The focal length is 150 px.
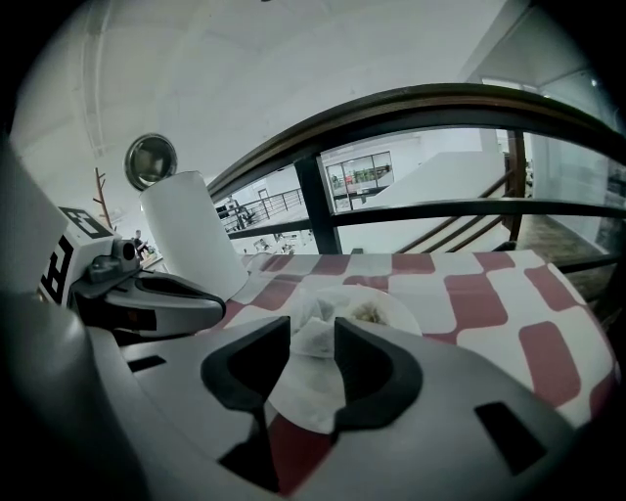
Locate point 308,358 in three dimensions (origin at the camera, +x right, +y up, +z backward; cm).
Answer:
(-0.6, -10.4, -11.9)

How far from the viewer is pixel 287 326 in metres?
0.100

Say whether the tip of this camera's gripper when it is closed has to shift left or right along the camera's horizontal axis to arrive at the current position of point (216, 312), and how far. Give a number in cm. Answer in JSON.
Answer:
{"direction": "left", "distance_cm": 8.2}

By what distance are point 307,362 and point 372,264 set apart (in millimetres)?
174

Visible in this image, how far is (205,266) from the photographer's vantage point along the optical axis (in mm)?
219

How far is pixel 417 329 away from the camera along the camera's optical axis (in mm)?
120

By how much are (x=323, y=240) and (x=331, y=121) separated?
0.905 feet

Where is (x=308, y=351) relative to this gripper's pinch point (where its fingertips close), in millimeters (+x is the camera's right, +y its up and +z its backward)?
(1, -46, -17)

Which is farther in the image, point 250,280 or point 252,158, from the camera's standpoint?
point 252,158

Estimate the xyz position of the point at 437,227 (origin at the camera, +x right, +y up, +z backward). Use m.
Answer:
(1.412, 0.230, -1.396)

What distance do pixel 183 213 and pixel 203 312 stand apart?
0.179 metres

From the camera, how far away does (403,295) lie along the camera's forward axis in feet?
0.523

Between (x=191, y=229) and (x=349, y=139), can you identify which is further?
(x=349, y=139)

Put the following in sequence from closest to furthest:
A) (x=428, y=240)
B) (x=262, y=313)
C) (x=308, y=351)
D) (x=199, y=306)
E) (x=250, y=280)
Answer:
(x=199, y=306) → (x=308, y=351) → (x=262, y=313) → (x=250, y=280) → (x=428, y=240)

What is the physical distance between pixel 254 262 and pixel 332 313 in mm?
283

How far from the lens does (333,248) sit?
1.290 ft

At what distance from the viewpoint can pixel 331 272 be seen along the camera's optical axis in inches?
9.73

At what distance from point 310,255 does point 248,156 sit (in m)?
0.326

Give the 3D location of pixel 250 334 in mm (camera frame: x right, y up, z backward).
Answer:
(-37, -51, -76)

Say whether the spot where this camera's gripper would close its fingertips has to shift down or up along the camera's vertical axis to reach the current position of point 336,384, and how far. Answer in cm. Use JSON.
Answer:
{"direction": "down", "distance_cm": 5.6}

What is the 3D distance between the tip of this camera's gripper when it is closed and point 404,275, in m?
0.158

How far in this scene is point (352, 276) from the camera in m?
0.222

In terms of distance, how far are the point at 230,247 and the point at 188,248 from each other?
0.267ft

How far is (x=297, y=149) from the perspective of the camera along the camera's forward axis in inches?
11.60

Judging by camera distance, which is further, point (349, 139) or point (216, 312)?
point (349, 139)

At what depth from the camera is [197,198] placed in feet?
0.667

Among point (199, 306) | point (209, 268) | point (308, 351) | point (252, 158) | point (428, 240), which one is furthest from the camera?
point (428, 240)
